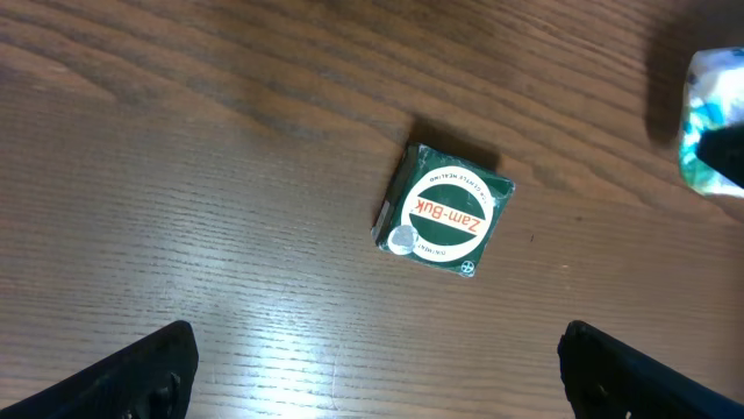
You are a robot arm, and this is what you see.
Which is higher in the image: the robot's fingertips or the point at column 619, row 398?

the robot's fingertips

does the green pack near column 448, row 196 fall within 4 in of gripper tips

no

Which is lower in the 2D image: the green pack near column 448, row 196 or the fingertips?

the fingertips

